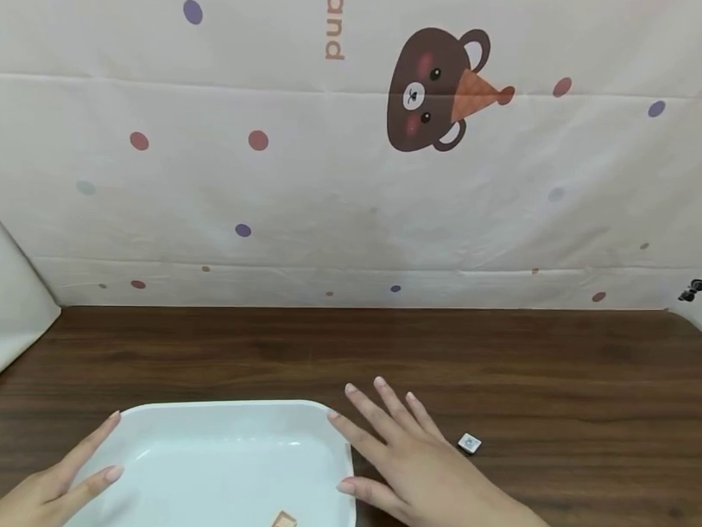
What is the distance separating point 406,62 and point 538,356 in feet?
1.50

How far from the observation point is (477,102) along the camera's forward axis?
1.312 ft

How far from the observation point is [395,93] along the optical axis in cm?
37.9

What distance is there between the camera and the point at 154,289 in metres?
0.58

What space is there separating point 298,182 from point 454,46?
0.678ft

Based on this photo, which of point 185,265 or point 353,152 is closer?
point 353,152

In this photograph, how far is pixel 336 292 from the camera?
23.73 inches

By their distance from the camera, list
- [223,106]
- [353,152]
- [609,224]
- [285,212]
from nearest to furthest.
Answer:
[223,106], [353,152], [285,212], [609,224]

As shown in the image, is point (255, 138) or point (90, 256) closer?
point (255, 138)

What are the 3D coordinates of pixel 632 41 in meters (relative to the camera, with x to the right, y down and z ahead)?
(0.261, -0.228, 0.383)

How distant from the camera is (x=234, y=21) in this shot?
323 millimetres

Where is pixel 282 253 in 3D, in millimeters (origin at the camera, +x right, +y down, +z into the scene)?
(-92, -15, 535)

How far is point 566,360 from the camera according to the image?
567 mm

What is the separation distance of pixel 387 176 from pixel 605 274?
1.308 feet

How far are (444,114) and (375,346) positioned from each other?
0.35m

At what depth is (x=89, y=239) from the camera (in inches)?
19.60

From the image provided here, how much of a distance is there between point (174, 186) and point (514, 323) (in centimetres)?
54.1

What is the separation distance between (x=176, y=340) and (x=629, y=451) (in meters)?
0.58

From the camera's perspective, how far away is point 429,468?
12.10 inches

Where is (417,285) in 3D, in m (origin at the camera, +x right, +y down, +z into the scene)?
(0.098, 0.037, 0.595)

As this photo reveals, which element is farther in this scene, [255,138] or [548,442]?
[548,442]

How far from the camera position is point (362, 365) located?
542mm

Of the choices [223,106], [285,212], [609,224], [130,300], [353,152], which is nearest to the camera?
[223,106]
